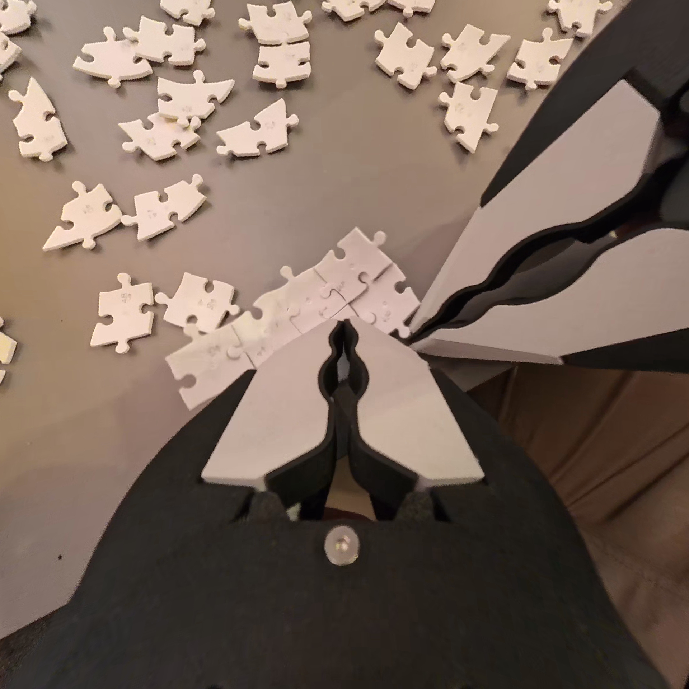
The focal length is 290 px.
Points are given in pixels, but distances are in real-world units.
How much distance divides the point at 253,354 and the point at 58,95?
18.3 centimetres

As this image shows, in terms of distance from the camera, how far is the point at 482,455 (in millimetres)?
68

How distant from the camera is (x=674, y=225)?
0.068 metres

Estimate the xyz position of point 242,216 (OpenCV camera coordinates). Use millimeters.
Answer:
(-55, -68, 154)

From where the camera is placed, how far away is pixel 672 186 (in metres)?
0.082

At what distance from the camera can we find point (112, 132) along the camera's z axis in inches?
6.24

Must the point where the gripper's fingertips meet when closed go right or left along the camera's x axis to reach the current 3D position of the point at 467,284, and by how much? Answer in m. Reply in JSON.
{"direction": "right", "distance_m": 0.045}

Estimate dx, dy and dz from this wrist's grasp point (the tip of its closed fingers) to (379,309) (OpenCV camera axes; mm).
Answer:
(17, -8, 3)

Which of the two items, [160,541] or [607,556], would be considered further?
[607,556]

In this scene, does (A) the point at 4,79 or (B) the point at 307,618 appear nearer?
(B) the point at 307,618

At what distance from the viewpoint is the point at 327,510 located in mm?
140

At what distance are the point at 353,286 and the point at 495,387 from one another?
0.172m

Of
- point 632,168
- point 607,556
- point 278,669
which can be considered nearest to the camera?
point 278,669

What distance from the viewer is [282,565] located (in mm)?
47

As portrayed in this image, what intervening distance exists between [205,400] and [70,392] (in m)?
0.067

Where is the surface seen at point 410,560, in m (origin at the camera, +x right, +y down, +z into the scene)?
(0.011, 0.035, 0.047)

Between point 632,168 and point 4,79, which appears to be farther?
point 4,79

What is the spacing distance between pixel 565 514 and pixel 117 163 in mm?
234

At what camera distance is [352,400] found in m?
0.144

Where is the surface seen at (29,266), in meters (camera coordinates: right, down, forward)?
(-0.163, -0.040, 0.150)

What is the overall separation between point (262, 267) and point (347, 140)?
8.5 centimetres

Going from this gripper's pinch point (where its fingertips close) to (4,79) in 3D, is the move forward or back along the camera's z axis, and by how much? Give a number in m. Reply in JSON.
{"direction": "forward", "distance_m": 0.018}

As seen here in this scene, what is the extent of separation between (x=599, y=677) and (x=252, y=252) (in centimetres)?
16.7

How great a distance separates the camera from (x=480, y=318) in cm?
10.5

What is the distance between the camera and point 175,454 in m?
0.068

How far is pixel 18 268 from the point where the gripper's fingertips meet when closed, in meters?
0.172

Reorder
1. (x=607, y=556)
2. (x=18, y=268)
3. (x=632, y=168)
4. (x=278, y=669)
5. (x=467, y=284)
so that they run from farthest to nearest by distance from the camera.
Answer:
(x=607, y=556), (x=18, y=268), (x=467, y=284), (x=632, y=168), (x=278, y=669)
